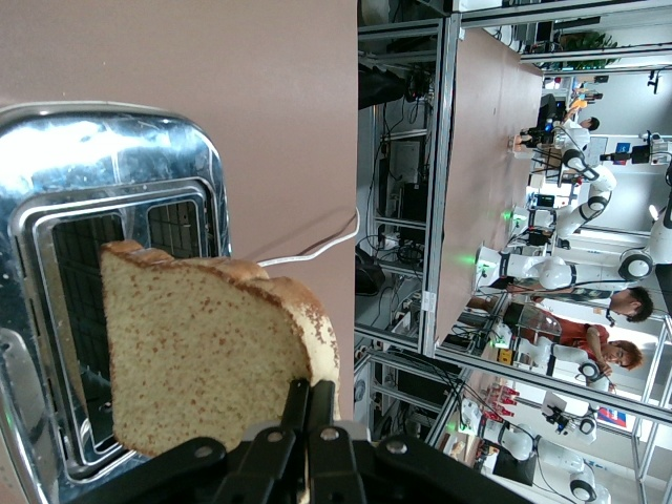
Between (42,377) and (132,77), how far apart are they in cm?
31.2

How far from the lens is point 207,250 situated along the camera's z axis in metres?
0.286

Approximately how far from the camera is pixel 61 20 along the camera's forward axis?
33.8 cm

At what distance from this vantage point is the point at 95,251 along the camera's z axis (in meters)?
0.226

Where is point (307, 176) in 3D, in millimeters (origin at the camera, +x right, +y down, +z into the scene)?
(-52, -127, 674)

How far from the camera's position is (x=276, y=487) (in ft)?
0.303

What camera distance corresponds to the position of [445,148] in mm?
1326

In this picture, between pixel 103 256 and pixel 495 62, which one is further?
pixel 495 62

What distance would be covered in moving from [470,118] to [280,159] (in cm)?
109.8

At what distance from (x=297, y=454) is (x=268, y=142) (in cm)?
51.6

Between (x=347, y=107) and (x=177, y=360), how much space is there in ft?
2.131

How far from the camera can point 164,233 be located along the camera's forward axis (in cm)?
26.7

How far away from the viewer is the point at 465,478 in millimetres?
96

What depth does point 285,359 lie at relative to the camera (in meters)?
0.153

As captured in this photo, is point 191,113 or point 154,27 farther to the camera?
point 191,113

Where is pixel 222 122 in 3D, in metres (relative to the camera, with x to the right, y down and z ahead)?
(-0.145, -0.163, 0.503)

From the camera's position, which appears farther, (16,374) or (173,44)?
(173,44)

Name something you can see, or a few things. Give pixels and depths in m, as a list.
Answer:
- bread (211, 352): 0.170 m
- toaster (105, 158): 0.209 m
